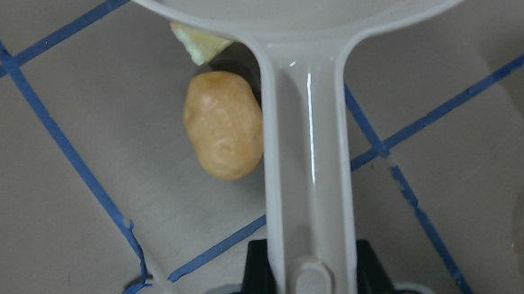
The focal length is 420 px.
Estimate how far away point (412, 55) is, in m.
0.392
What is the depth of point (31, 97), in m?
0.361
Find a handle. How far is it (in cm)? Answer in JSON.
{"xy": [308, 188], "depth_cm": 15.1}
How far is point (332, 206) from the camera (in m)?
0.148
